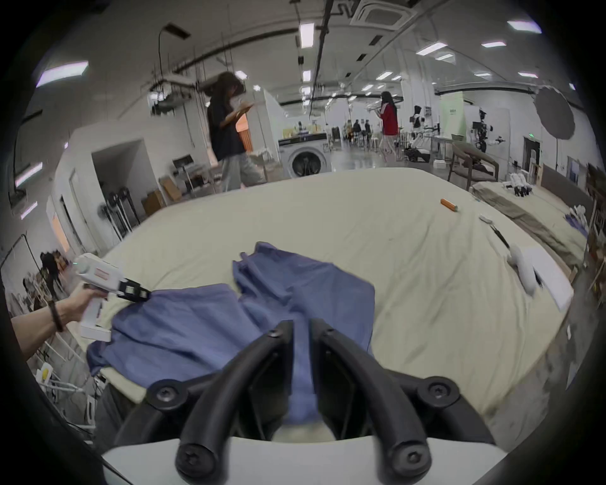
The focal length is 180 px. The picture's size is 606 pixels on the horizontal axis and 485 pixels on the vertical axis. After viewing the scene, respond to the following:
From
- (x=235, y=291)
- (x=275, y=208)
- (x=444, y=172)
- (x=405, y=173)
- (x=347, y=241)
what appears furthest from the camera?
(x=444, y=172)

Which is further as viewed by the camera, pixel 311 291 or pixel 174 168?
pixel 174 168

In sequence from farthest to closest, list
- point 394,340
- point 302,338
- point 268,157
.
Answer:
point 268,157, point 394,340, point 302,338

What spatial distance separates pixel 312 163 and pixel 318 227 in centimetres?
186.7

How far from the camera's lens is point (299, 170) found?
2149 millimetres

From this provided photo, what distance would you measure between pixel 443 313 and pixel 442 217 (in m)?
0.357

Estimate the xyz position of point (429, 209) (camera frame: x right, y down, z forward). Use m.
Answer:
(0.416, -0.109, 0.492)

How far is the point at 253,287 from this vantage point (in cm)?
32.9

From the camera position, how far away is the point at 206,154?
560.7 cm

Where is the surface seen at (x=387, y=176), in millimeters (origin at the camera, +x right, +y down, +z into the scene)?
(451, -354, 850)

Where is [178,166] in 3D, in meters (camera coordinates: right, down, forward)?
(-4.107, -2.530, 4.649)

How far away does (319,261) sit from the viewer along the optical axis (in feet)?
1.155

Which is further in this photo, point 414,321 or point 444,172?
point 444,172

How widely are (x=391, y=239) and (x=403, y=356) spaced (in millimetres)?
278

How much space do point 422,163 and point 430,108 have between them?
11.106 feet

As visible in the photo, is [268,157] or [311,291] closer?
[311,291]

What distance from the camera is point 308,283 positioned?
1.012ft

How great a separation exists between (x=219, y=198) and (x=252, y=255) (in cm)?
76.9

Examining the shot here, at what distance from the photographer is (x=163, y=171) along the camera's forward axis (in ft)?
14.230

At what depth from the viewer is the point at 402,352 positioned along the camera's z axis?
0.191m

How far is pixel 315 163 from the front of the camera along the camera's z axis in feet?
6.891

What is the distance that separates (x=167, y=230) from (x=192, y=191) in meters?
5.711

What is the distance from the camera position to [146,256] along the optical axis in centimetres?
54.0
